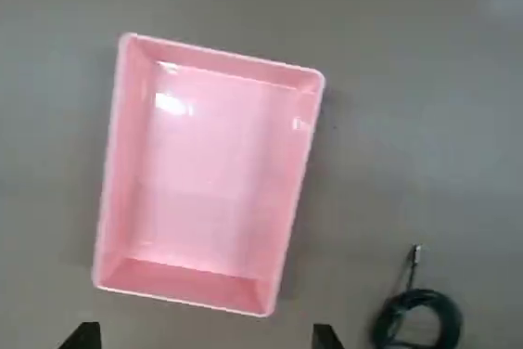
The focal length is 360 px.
- the pink box_width: 249 mm
- estimated 3D distance, the coil seen at column 420, row 327 to the pink box seen at column 208, row 170: 429 mm
